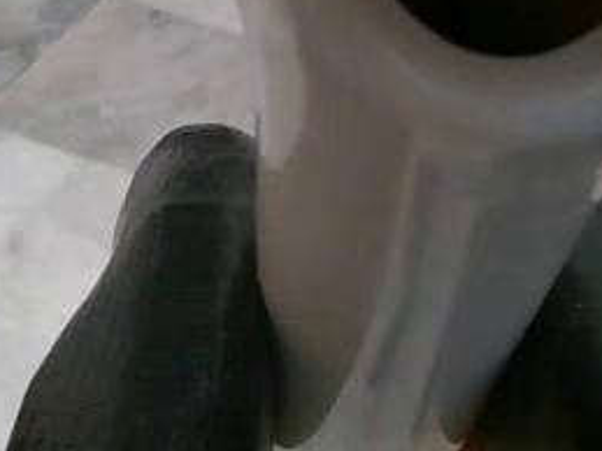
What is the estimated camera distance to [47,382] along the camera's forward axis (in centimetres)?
7.0

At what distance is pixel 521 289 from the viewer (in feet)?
0.217

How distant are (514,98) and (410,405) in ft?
0.092

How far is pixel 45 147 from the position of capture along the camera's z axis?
110.3 centimetres

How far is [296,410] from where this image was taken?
0.077 m

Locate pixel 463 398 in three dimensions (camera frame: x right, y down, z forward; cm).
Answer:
(1.2, 1.3, 7.4)

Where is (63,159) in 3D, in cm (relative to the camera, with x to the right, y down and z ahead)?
(-27.4, -7.7, 109.4)

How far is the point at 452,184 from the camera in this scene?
0.060m

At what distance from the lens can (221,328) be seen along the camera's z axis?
6.5 cm

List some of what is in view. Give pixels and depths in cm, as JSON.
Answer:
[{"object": "pale broom handle", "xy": [435, 259], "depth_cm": 6.1}]

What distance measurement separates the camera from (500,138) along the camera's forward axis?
60 mm

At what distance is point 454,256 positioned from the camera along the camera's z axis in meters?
0.061
